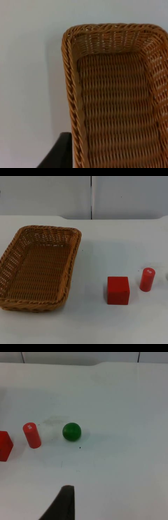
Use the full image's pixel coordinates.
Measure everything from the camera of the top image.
the basket @ 119,98 observed depth:
0.380 m
3D distance between the spot at pixel 10,117 and the basket @ 119,98:
0.188 m
the spot at pixel 106,65 distance from lens:
0.400 m
